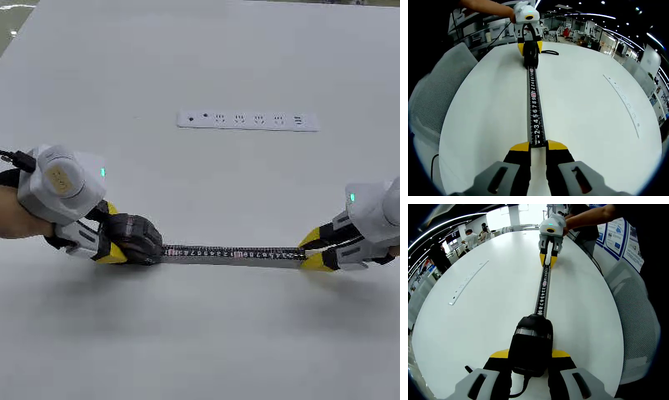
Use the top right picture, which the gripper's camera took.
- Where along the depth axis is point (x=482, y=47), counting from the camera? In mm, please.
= 808
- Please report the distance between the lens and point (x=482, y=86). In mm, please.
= 212
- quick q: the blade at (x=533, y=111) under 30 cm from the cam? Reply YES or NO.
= YES
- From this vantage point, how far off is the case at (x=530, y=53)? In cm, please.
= 22.9
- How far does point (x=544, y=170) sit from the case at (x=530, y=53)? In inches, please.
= 11.1
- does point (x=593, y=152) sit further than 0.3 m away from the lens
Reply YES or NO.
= NO
